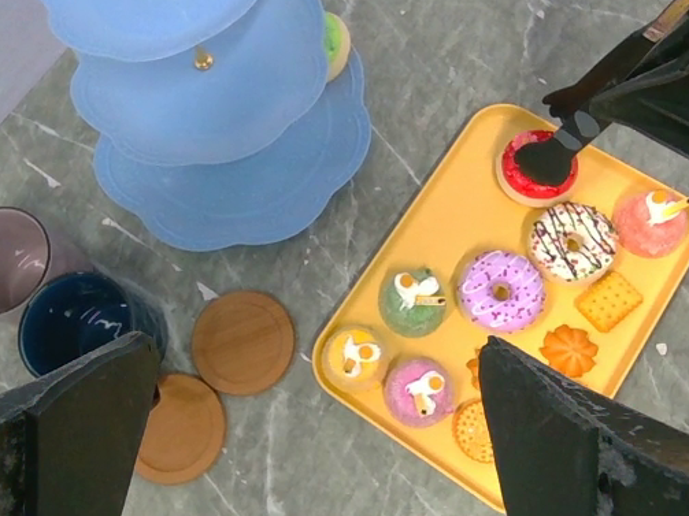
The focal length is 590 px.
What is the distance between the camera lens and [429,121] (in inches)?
22.00

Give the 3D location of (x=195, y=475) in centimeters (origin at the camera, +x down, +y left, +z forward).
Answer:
(17.7, 12.2, 47.4)

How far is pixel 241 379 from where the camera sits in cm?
49.3

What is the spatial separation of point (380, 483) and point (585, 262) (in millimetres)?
242

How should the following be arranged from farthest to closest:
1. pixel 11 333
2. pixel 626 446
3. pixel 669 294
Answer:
pixel 11 333
pixel 669 294
pixel 626 446

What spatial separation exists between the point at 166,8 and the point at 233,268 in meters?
0.231

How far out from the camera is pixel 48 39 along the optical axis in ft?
1.946

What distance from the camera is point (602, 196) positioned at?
522 mm

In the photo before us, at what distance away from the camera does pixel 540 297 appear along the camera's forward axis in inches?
18.63

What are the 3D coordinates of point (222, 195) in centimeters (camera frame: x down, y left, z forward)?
(-5.7, 11.2, 54.2)

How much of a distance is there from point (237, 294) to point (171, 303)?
0.062m

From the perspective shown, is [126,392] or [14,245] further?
[14,245]

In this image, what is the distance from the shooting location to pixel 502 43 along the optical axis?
0.578 metres

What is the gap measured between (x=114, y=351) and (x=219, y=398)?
0.386 m

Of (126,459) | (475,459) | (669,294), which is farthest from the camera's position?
(669,294)

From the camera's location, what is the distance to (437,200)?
0.531 metres

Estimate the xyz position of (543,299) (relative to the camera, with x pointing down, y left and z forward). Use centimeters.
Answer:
(3.3, -15.9, 47.6)

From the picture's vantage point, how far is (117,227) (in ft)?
1.802

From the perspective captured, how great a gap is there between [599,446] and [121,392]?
0.094 m

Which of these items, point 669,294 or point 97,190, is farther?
point 97,190

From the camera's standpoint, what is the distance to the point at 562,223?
488mm

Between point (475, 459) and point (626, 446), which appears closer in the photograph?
point (626, 446)
